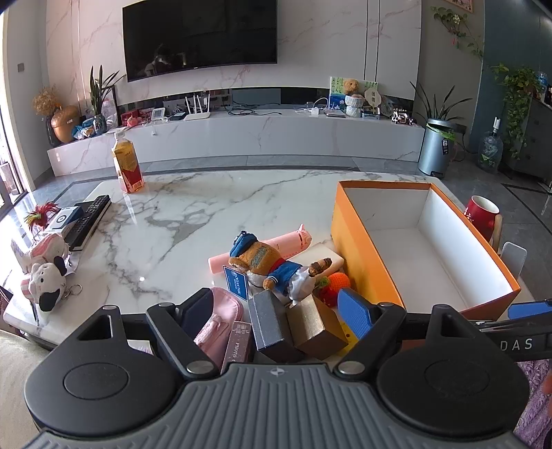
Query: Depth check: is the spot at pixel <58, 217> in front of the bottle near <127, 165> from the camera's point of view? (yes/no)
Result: Yes
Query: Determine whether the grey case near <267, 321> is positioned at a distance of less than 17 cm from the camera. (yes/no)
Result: No
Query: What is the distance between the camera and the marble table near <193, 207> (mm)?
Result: I'd say 600 mm.
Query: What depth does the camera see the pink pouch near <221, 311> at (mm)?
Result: 334 mm, roughly.
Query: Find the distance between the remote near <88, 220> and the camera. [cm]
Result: The depth is 51.2 cm.
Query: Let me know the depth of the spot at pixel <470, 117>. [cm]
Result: 186.6 cm or so.
